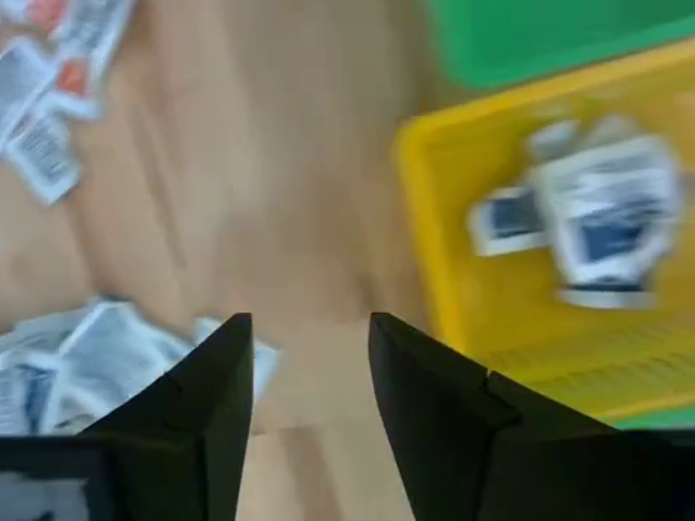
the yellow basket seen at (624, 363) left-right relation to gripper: right
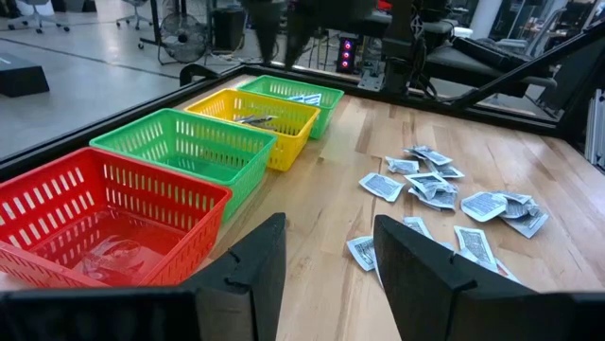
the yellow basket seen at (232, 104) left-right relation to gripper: left
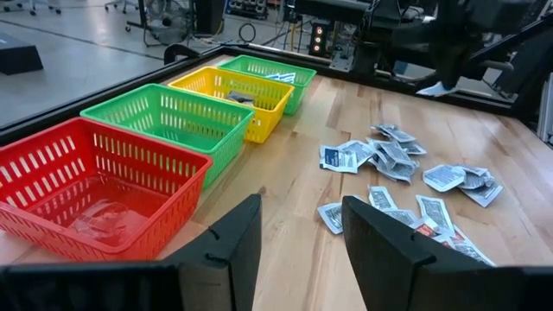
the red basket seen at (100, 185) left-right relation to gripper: left
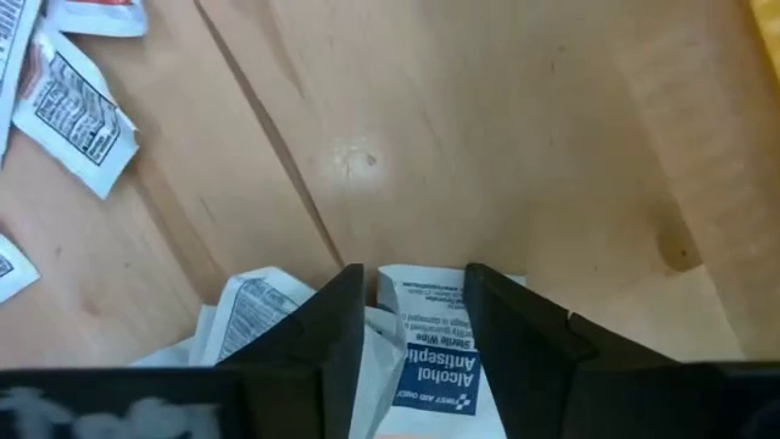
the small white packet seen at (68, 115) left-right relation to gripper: left
